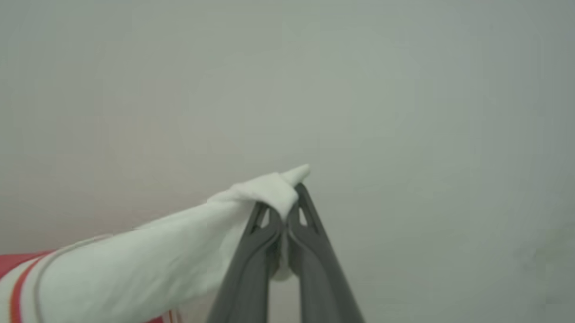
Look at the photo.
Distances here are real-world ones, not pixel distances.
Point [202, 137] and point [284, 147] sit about eight centimetres from each other.
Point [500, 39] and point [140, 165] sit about thirty-six centimetres from each other.
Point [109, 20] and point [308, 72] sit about eighteen centimetres from each other.
